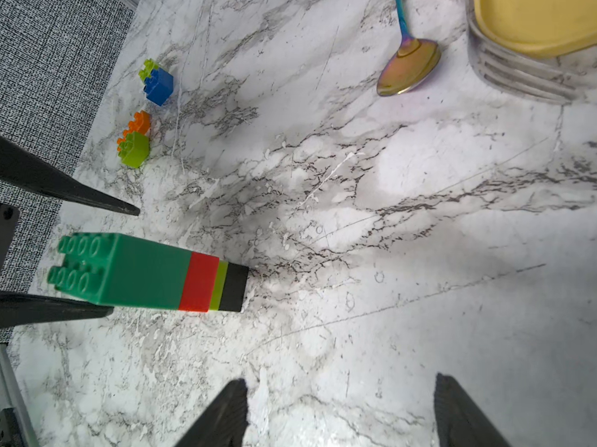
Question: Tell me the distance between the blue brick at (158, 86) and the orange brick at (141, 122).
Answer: ~5.5 cm

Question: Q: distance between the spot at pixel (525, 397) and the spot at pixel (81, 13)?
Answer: Around 96.4 cm.

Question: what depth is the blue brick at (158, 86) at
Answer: Estimated at 44.1 cm.

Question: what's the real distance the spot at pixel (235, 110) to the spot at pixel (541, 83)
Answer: It's about 26.2 cm.

